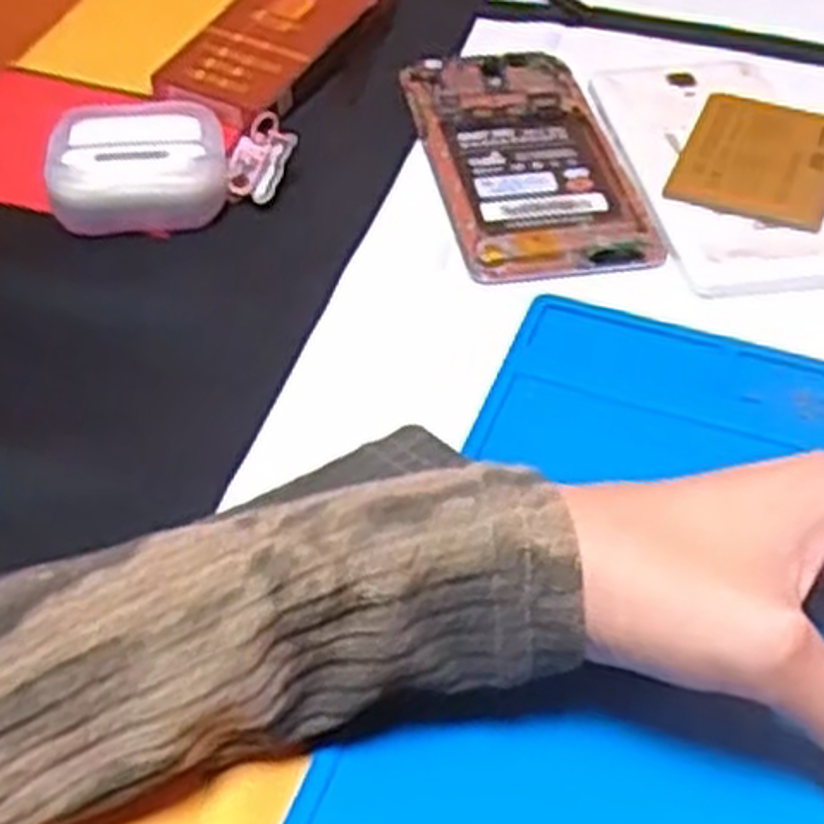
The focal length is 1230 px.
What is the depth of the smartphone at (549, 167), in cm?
46.8
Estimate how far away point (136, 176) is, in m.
0.446
